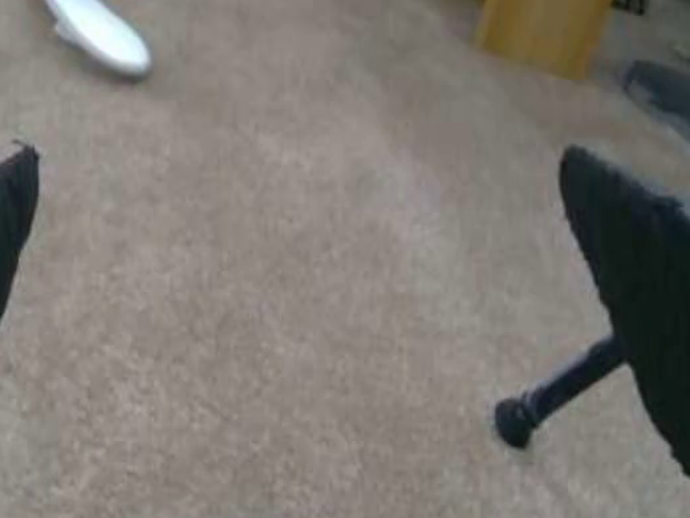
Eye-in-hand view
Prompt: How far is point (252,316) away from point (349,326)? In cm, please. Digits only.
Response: 9.2

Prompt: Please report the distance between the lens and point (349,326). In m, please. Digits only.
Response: 0.586

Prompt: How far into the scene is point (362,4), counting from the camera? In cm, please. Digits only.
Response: 124.7

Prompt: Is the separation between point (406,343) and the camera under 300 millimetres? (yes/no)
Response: No

